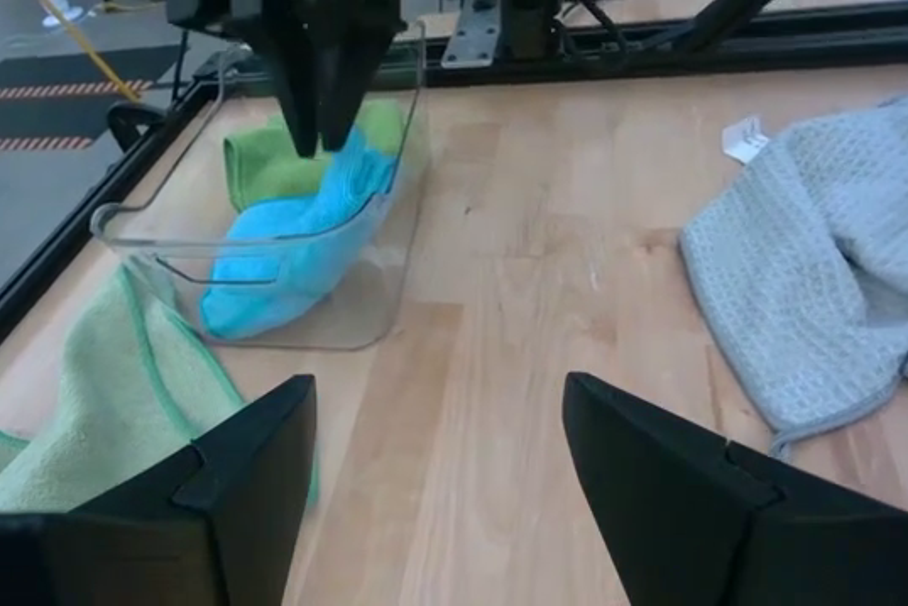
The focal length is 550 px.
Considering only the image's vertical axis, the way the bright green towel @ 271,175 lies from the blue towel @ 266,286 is up.
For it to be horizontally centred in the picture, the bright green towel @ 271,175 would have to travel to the right.
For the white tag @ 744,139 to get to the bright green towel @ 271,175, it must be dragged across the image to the left.
